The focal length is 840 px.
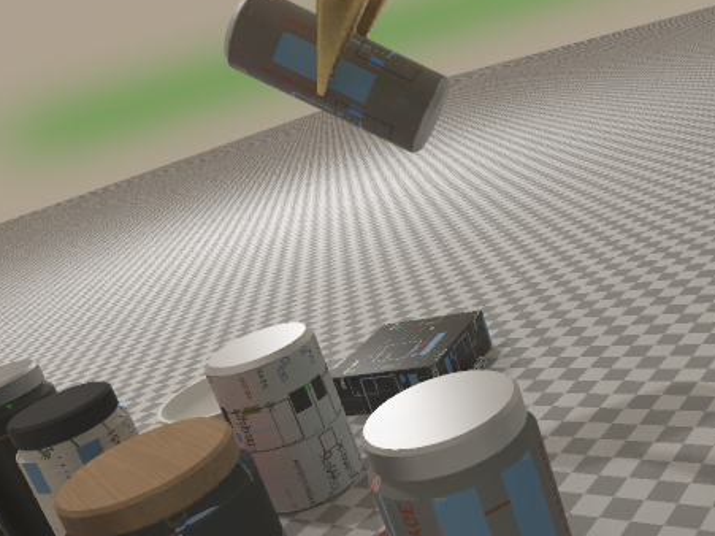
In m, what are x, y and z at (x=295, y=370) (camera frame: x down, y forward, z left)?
(0.065, 0.547, 0.038)

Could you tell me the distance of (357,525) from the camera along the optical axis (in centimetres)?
52.3

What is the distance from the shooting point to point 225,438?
395 mm

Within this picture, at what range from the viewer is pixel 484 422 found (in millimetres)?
318

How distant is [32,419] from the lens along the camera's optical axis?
0.516 m

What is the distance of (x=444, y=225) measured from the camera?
50.06 inches

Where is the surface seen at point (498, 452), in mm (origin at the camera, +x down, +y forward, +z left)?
(72, 321, -54)

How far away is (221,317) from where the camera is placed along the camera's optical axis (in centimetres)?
117.5

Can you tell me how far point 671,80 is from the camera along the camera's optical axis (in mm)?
2052

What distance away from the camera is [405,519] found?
1.079 feet

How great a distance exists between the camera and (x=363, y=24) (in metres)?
0.556
